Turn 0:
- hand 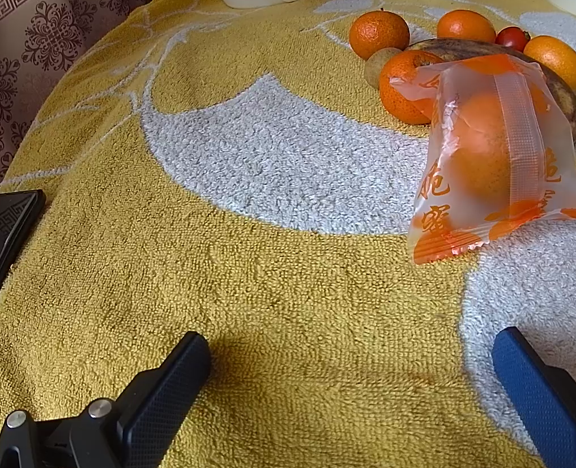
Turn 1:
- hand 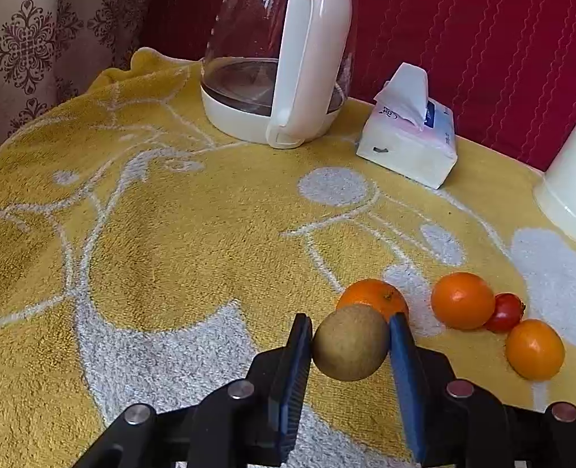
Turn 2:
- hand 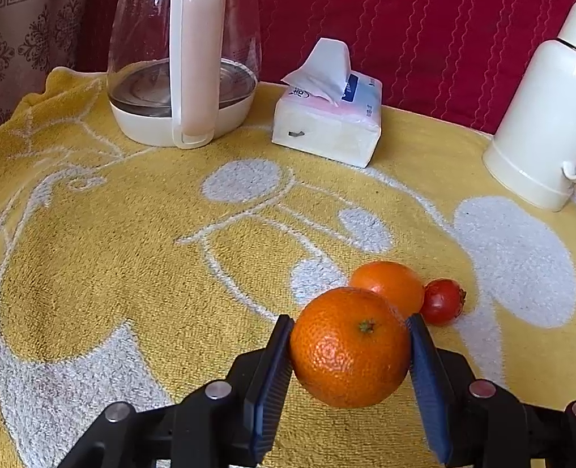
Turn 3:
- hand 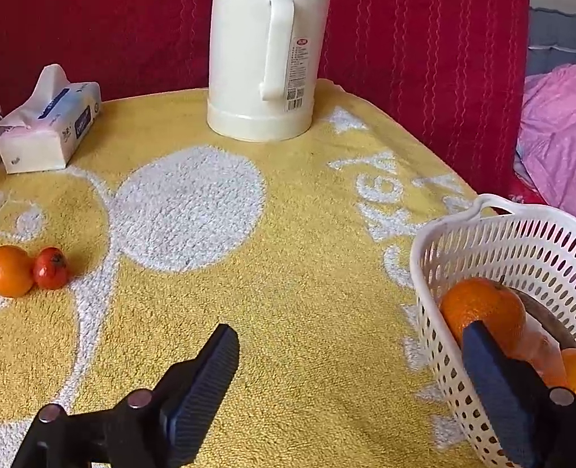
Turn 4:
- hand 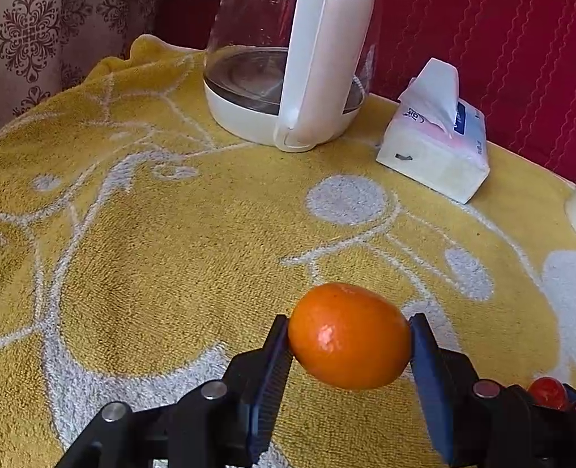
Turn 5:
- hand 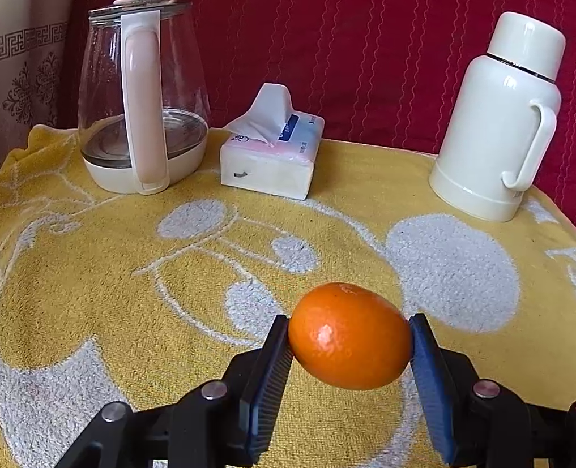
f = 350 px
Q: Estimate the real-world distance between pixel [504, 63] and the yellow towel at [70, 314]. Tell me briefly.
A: Roughly 45.3 cm in a straight line.
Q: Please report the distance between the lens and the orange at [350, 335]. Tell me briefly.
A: Its depth is about 9.9 cm.
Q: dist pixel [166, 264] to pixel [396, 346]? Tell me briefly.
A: ~19.5 cm
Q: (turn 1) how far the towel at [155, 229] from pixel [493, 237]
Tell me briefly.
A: 28.0 cm or so.
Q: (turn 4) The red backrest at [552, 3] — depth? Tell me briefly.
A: Roughly 44.5 cm from the viewpoint.
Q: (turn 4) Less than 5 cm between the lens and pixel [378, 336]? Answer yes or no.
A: no
